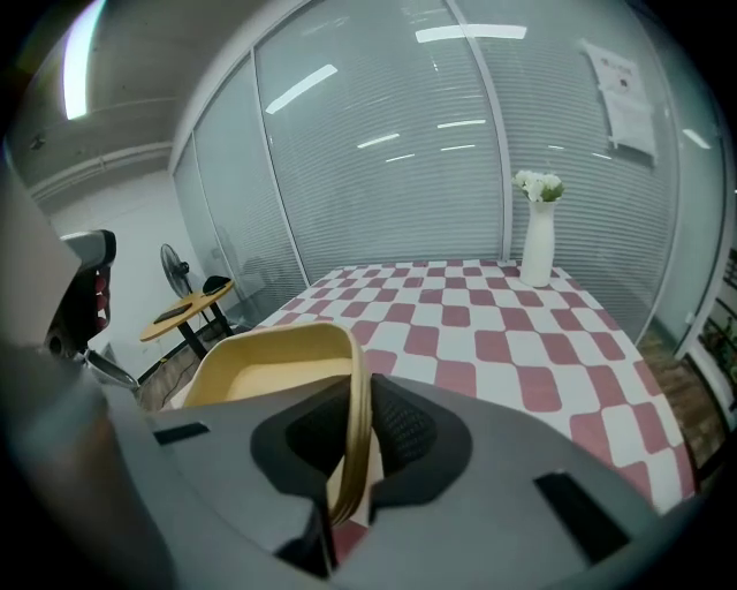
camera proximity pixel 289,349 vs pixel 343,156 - pixel 289,349
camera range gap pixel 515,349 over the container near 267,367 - 4 inches
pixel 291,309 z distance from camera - 23 inches
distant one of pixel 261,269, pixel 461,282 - pixel 261,269
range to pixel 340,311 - 20 inches
